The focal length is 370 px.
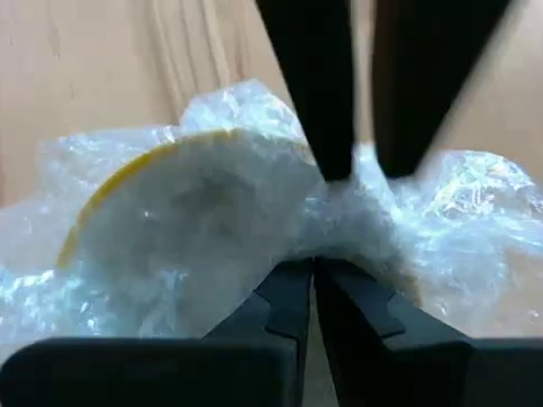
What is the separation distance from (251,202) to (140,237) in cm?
3.7

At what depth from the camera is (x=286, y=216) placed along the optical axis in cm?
10.0

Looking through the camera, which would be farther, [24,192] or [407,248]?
[24,192]

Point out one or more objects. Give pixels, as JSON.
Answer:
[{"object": "mug", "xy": [169, 198]}]

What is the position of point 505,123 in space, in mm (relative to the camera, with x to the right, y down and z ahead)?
(108, -37, 163)

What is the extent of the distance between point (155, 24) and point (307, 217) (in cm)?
12.7

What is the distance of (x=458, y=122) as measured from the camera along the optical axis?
16.5cm

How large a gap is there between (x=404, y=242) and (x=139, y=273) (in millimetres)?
80

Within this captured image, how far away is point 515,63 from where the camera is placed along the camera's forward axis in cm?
16.5

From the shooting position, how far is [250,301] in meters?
0.071

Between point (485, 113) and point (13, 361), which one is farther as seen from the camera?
point (485, 113)

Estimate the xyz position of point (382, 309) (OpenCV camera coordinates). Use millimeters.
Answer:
(21, 20, 67)

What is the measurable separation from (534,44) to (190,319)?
0.191 metres

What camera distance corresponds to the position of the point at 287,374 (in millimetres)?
38

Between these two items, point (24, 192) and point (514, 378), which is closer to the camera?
point (514, 378)

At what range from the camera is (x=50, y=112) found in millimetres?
169

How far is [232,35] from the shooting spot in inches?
6.61

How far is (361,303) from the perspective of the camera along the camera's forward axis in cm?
7.0
